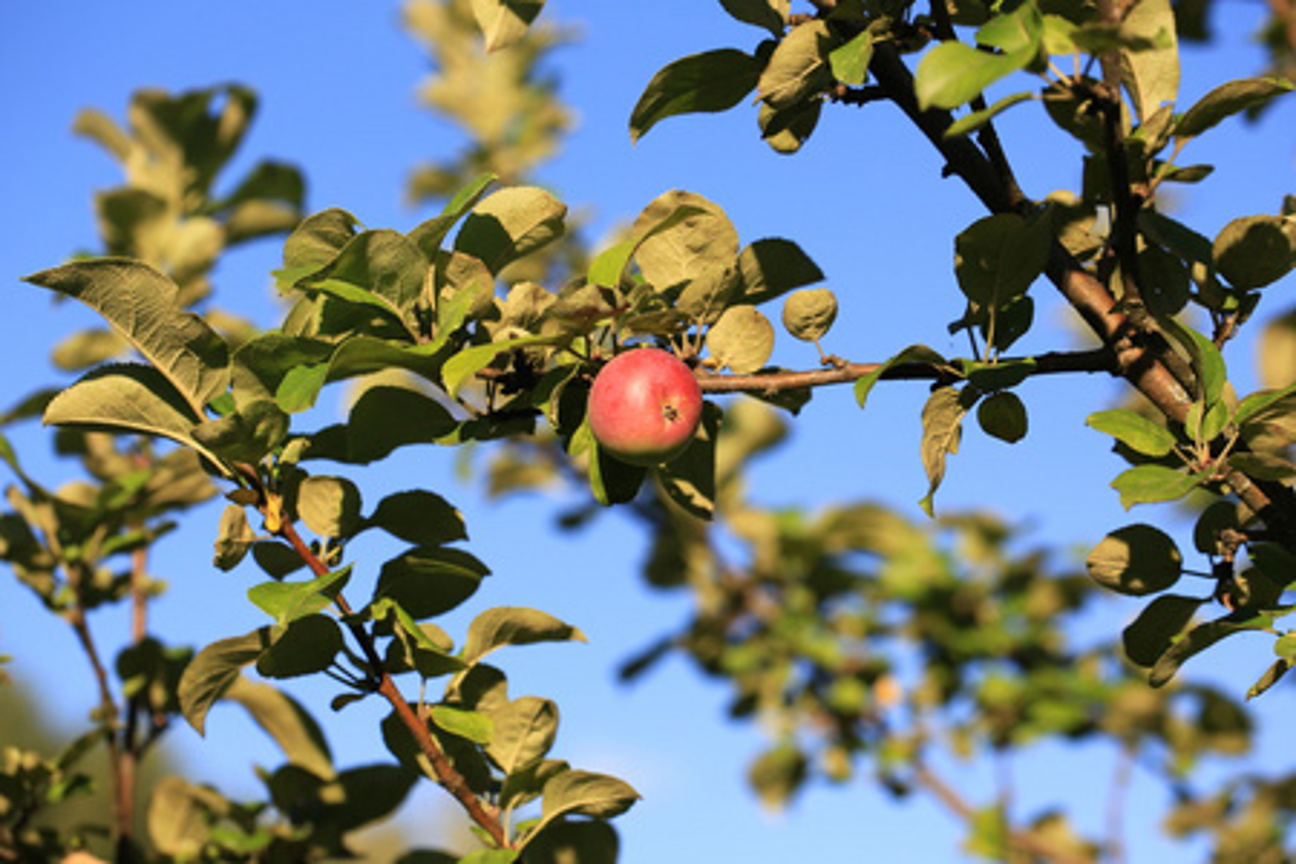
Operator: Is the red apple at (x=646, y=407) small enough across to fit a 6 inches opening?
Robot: Yes
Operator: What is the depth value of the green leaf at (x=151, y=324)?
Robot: 40.4 inches
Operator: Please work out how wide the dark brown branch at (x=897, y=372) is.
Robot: 0.3 inches
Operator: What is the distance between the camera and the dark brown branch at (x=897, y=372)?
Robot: 38.6 inches
